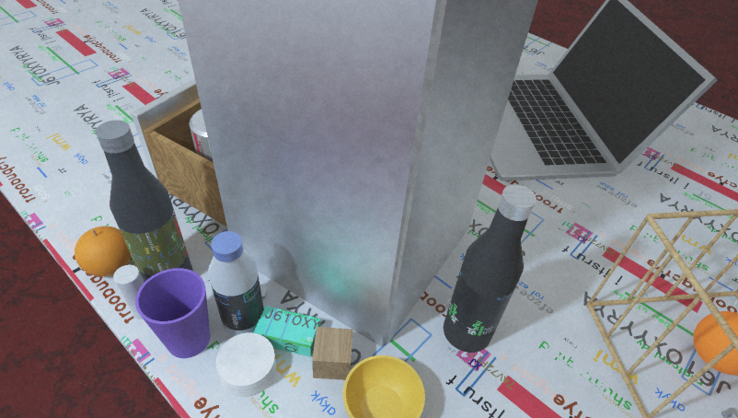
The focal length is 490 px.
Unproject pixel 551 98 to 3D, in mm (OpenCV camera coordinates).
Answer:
(358, -216, 965)

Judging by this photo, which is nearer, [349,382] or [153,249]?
[349,382]

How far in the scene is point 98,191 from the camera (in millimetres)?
735

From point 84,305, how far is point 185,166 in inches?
36.66

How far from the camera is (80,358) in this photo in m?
1.233

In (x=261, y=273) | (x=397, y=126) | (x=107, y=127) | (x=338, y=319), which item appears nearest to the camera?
(x=397, y=126)

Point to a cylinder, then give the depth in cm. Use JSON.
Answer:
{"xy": [129, 285], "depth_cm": 54.3}

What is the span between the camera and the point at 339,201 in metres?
0.460

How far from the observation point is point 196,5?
1.346ft

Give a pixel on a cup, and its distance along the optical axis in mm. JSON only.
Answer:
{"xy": [175, 303], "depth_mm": 562}

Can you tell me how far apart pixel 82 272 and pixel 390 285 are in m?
0.412

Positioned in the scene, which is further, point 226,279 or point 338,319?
point 338,319

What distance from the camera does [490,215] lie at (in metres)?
0.747

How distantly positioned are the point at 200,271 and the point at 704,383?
63.1 centimetres

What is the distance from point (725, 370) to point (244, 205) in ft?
1.911

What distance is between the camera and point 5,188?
72.8 cm

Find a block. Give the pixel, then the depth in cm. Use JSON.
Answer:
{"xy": [332, 353], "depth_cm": 53.0}

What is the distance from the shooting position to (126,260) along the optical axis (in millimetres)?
618

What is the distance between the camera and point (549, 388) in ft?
1.836

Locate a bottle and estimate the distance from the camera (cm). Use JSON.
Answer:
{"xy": [490, 273], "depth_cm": 48.4}

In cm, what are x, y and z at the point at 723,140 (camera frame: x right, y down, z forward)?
(66.9, -12.9, 92.5)
